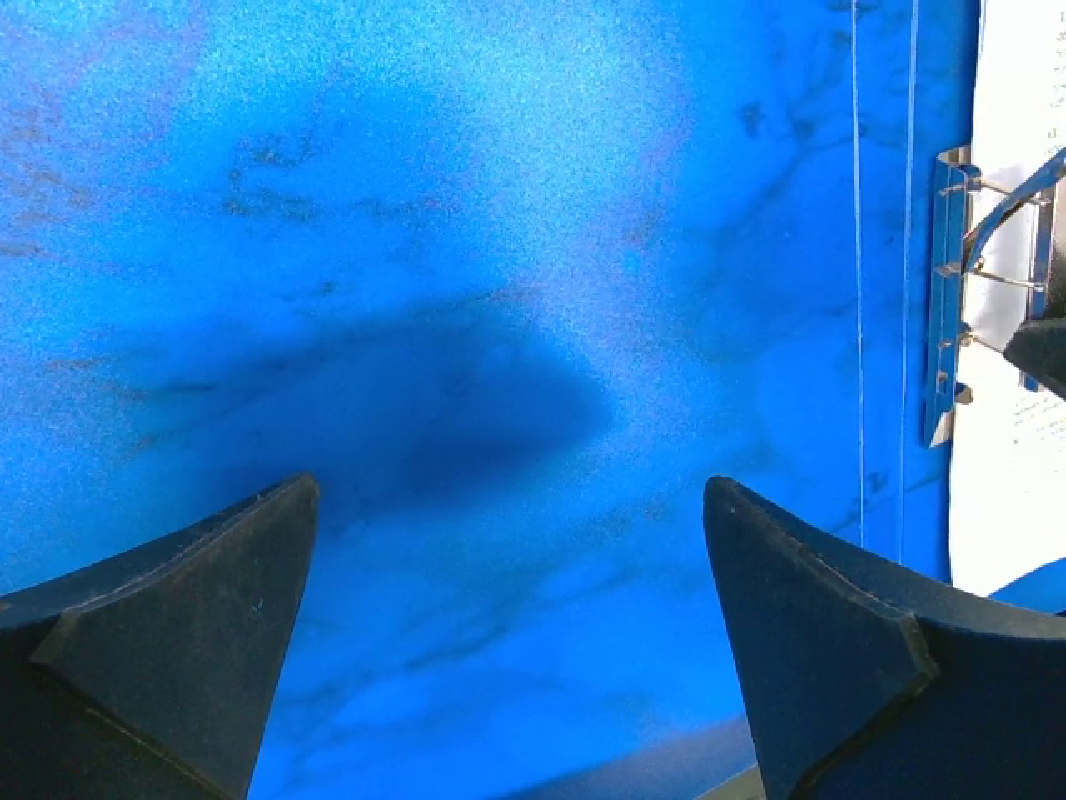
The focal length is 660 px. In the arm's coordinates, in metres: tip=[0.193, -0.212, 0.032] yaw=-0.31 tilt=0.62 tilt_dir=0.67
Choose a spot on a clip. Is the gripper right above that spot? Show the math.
Clip: at (956, 262)
Going straight down, the gripper lands at: (479, 451)
Offset right in the picture ≈ 0.152 m
Offset up in the picture ≈ 0.040 m
Picture right, in the arm's axes = (cos(yaw), sin(yaw)) = (cos(-0.31), sin(-0.31)) = (0.952, -0.305)
Picture up, in the arm's axes = (-sin(yaw), cos(yaw)) = (0.305, 0.952)
Move = offset right * picture right + offset up * picture up = 0.152 * (0.952, -0.305) + 0.040 * (0.305, 0.952) = (0.157, -0.008) m
Goal = tip + move = (0.193, -0.212) + (0.157, -0.008) = (0.350, -0.220) m
Length of the move = sqrt(0.157^2 + (-0.008)^2) = 0.157 m
Lined up (within 0.02 m)? 0.157 >= 0.02, so no
